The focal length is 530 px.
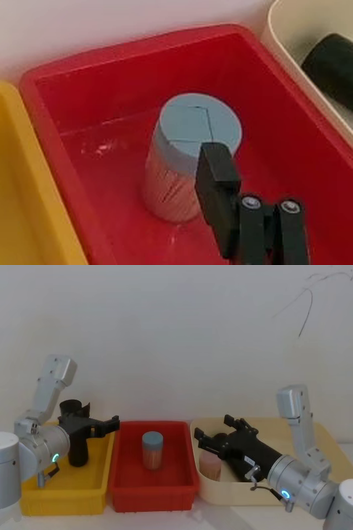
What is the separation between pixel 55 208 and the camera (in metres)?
0.282

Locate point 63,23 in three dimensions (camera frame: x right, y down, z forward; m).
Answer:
(-0.076, -0.074, 0.346)

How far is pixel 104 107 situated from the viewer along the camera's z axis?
404 millimetres

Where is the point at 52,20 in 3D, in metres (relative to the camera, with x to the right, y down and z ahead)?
(-0.082, -0.075, 0.339)

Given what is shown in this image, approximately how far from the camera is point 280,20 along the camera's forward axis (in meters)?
0.457

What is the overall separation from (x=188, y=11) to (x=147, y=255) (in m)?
0.182

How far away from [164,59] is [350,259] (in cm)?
18.6

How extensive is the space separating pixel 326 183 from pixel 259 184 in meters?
0.056

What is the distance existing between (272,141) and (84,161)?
0.142 metres

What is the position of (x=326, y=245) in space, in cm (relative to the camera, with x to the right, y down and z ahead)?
(10.2, 7.8, 39.0)

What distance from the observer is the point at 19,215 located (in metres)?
0.354

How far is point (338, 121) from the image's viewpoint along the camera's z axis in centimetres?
36.9

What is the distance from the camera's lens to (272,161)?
0.418 m

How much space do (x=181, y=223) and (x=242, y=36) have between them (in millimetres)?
150

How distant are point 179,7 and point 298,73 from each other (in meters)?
0.098

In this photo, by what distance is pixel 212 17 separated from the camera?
42.3cm

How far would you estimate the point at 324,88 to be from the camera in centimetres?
49.9

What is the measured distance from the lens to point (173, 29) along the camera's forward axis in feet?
1.344
